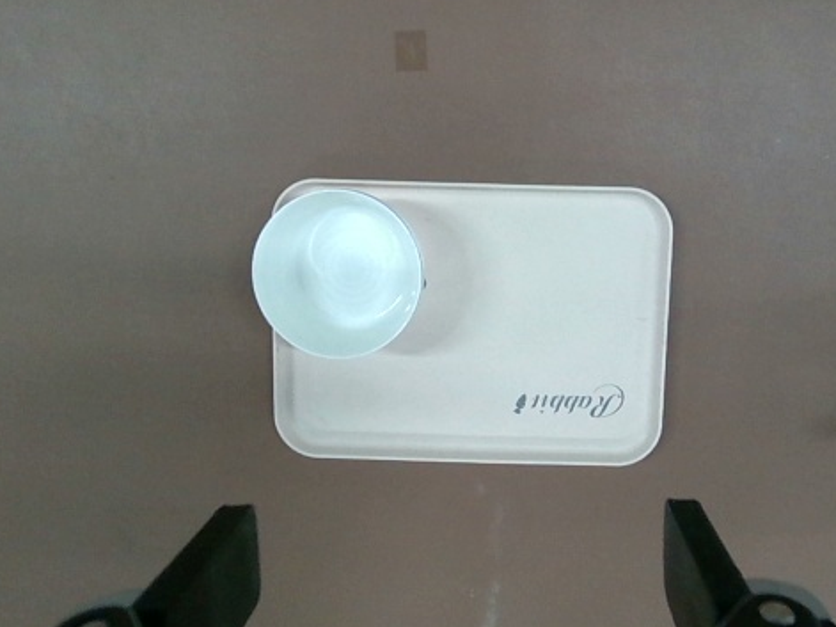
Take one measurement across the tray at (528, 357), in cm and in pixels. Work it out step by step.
Physical span: about 21.9 cm
Edge pixels: (467, 460), (474, 185)
Span in the image = sqrt((474 - 467)^2 + (460 - 185)^2) = 275 px
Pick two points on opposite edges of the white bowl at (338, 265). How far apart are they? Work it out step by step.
Physical span: about 12.0 cm
Edge pixels: (276, 213), (398, 335)
Span in the image = sqrt((398 - 276)^2 + (335 - 213)^2) = 173 px
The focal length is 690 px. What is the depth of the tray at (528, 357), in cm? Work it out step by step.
Distance from the camera = focal length * physical span / span in the image = 690 * 21.9 / 275 = 54.9 cm
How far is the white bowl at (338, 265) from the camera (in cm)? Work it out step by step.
Distance from the camera = focal length * physical span / span in the image = 690 * 12.0 / 173 = 47.9 cm
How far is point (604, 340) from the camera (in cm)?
54.0
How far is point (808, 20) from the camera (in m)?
0.513
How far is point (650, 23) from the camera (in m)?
0.513
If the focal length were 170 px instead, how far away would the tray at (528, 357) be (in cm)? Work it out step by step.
Distance from the camera = focal length * physical span / span in the image = 170 * 21.9 / 275 = 13.5 cm
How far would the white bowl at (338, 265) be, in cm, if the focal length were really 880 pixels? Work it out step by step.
Distance from the camera = focal length * physical span / span in the image = 880 * 12.0 / 173 = 61.0 cm
